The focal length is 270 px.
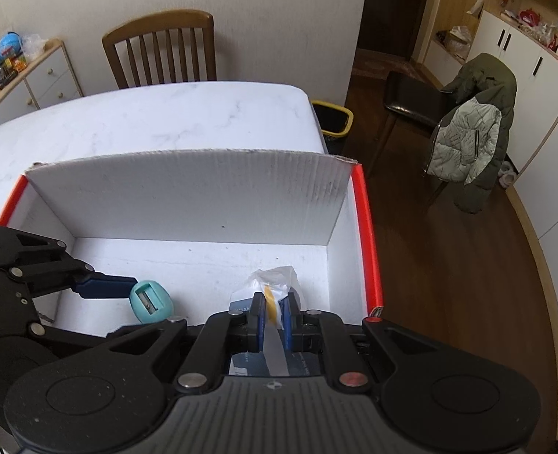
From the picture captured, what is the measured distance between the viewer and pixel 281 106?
0.37 meters

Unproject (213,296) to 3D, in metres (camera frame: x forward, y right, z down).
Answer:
(0.222, -0.055, 0.058)

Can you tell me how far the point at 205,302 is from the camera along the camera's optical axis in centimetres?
21.9

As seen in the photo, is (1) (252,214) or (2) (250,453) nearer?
(2) (250,453)

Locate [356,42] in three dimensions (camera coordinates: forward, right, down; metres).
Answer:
(0.912, 0.319, -0.756)

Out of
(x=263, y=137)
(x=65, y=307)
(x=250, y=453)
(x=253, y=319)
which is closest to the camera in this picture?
(x=250, y=453)

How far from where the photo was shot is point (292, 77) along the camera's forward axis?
1059 millimetres

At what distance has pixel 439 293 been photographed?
1012 millimetres

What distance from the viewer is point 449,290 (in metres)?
1.01

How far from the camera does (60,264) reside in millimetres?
130

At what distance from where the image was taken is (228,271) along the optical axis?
9.23 inches

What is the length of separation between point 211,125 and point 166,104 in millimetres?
105

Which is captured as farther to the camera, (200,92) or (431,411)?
(200,92)

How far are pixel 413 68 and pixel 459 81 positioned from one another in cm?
157.0

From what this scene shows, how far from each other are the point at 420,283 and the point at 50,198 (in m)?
1.20

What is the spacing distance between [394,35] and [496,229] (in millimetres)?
2056

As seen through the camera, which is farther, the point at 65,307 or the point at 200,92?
the point at 200,92

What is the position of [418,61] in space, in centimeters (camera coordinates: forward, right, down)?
(213.7, 140.4, -166.2)

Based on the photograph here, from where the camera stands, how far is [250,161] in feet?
0.56

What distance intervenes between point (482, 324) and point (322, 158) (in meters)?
1.26

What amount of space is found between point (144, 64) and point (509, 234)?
199.4 cm

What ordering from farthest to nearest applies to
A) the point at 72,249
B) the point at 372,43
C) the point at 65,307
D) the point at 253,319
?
the point at 372,43, the point at 72,249, the point at 65,307, the point at 253,319

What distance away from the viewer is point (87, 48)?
31.08 inches
